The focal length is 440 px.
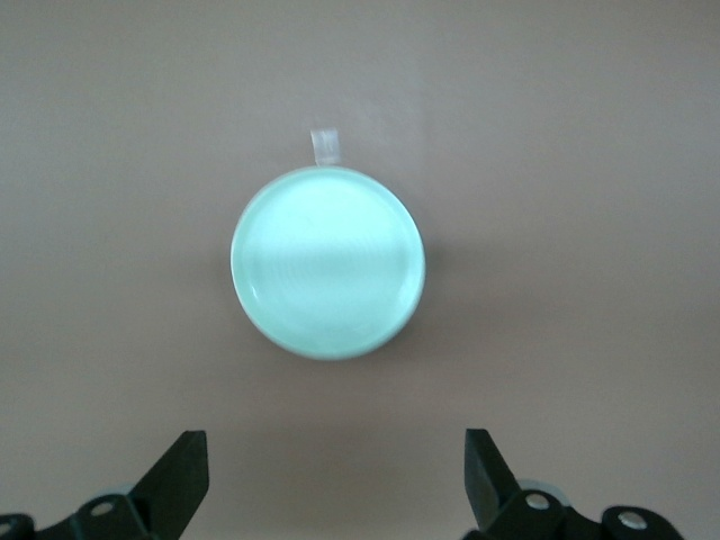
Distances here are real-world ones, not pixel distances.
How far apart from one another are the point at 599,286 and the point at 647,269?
0.166 feet

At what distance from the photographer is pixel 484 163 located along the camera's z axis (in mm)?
414

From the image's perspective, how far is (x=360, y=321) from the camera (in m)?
0.445

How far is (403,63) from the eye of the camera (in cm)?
39.5

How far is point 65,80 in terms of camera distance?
0.395 m

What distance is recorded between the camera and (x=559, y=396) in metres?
0.465

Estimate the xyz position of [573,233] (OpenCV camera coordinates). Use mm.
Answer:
(207, -41, 429)

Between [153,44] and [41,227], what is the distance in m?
0.208

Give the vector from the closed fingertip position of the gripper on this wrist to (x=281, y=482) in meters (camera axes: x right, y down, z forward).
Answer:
(-0.081, 0.169, 0.319)

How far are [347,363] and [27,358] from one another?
333 mm

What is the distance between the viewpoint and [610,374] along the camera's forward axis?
1.510 ft

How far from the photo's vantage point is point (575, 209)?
0.424 m

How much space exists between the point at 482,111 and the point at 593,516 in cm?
46.5

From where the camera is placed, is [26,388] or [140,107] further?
[26,388]

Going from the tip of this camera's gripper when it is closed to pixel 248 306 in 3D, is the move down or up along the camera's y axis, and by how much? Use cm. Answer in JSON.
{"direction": "up", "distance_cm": 3.1}

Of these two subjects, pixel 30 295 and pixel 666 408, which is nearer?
pixel 30 295

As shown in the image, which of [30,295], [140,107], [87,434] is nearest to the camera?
[140,107]

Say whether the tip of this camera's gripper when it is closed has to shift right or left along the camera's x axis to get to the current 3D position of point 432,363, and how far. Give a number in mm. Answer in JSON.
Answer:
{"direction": "right", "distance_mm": 83}

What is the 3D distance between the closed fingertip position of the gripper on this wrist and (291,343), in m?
0.287

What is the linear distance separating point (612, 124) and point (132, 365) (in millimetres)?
534

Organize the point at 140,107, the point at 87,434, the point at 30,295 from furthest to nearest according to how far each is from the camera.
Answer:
the point at 87,434 → the point at 30,295 → the point at 140,107

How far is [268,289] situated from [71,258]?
197 mm

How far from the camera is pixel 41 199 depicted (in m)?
0.417

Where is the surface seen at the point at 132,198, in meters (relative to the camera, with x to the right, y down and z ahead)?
(-0.223, -0.074, 0.418)

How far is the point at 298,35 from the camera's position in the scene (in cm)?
38.9

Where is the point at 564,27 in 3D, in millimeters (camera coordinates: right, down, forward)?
(181, -223, 390)

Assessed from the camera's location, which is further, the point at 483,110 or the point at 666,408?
the point at 666,408
